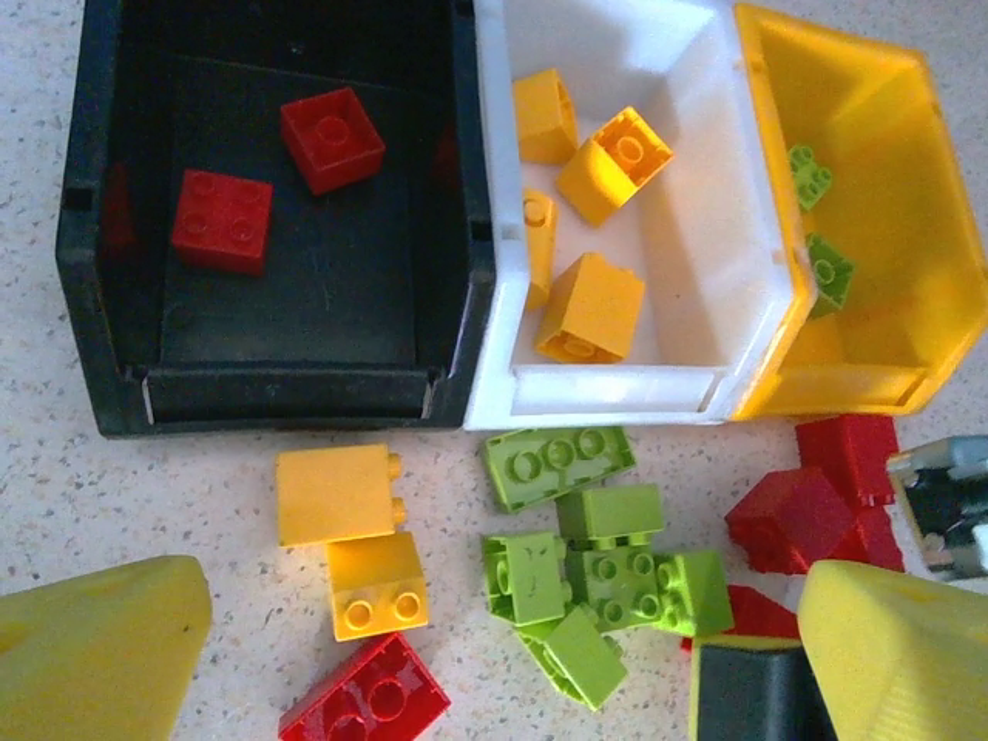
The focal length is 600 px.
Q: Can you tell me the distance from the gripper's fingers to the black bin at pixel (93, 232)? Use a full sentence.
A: The straight-line distance between the gripper tips and the black bin at pixel (93, 232) is 14.3 centimeters.
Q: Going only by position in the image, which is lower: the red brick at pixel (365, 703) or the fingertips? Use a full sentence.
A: The red brick at pixel (365, 703) is lower in the image.
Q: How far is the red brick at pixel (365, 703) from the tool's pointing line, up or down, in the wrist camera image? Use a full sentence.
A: Seen from the wrist camera, the red brick at pixel (365, 703) sits off the gripper axis vertically, at 11.7 centimeters down.
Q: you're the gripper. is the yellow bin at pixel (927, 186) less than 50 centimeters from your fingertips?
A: Yes.
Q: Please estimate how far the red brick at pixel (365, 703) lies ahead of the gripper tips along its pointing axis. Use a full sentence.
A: The approach depth from the fingertips to the red brick at pixel (365, 703) is about 5.9 centimeters.
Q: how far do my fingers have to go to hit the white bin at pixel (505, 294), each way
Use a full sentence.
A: In the end effector's own frame, reaching the white bin at pixel (505, 294) takes a move of 0.0 centimeters to the right, 0.6 centimeters up and 11.7 centimeters forward.
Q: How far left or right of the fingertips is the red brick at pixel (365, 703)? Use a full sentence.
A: Relative to the jaws, the side-to-side position of the red brick at pixel (365, 703) is 4.5 centimeters to the left.
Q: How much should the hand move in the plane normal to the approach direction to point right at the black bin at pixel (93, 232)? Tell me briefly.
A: Move 10.9 centimeters to the left and 3.4 centimeters up.
